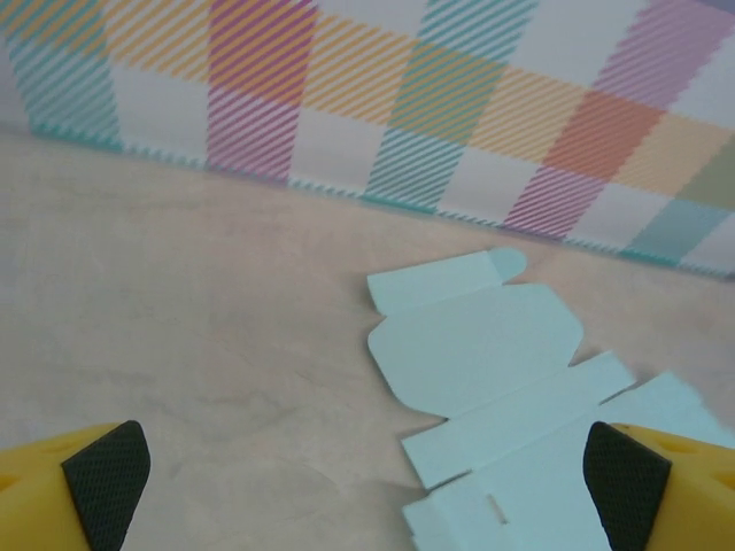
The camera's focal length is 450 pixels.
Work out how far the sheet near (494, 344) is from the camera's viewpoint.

408mm

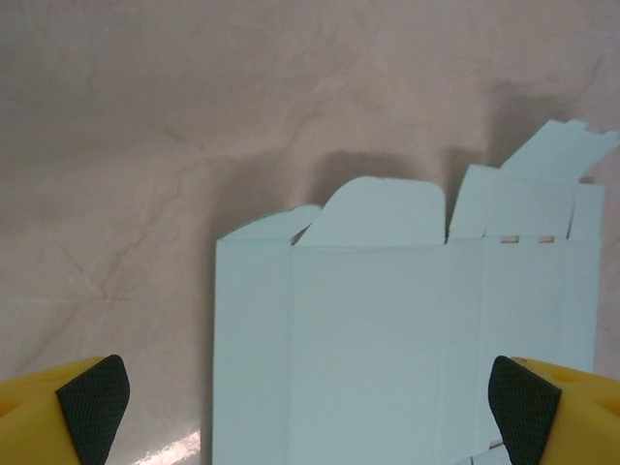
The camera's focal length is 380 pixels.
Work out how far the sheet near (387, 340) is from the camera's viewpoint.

215mm

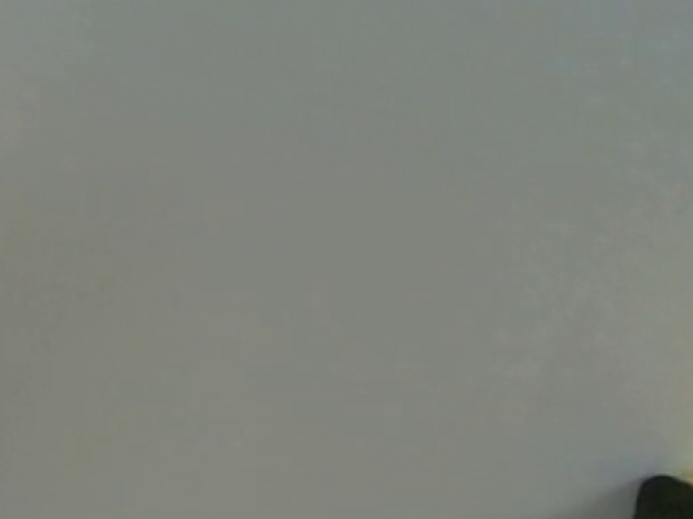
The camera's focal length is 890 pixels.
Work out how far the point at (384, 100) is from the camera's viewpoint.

76mm

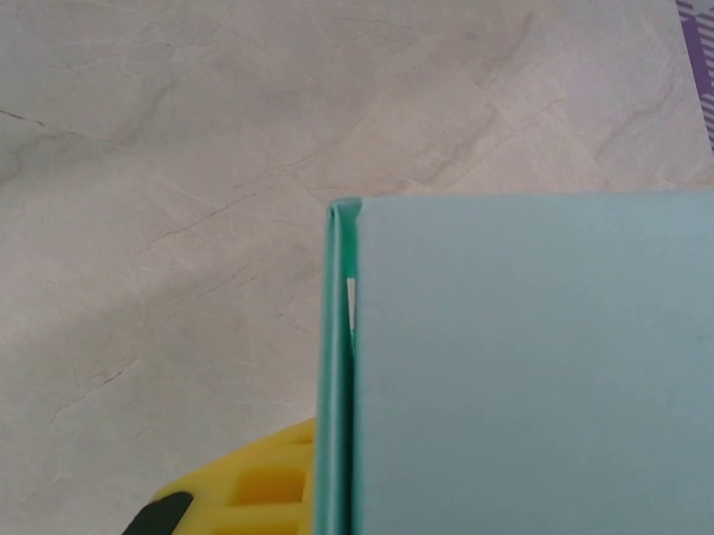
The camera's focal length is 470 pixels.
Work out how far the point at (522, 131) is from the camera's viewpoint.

340mm

